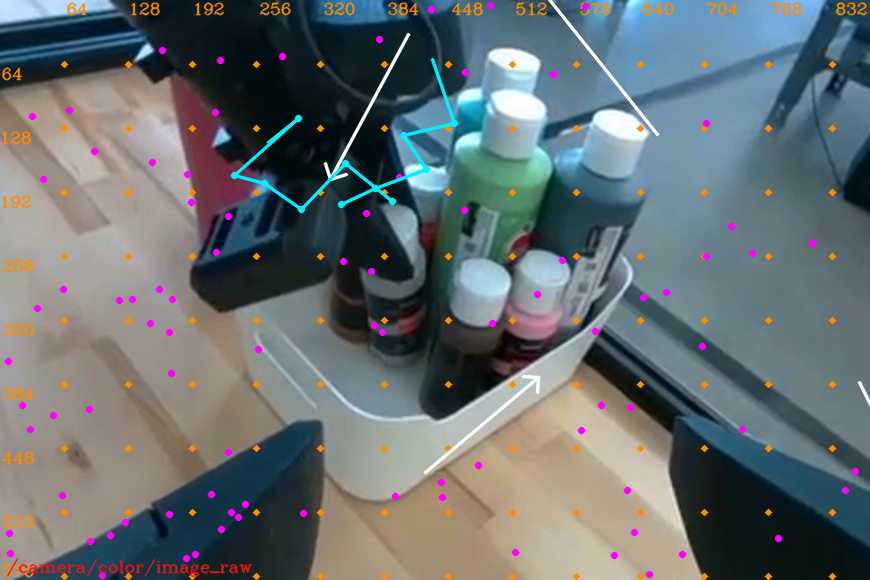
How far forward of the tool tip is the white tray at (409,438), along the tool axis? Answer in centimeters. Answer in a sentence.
The fingertips would draw even with the white tray at (409,438) after a forward move of 17.7 cm.

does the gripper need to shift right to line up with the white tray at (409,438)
No.

